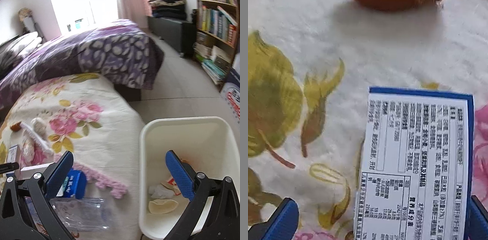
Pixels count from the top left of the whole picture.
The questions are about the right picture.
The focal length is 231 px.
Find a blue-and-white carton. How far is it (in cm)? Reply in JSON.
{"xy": [413, 177], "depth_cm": 10.7}
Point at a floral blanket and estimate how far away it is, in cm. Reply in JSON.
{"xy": [265, 124], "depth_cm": 13.9}
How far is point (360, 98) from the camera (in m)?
0.137
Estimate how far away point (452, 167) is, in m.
0.106
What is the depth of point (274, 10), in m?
0.164
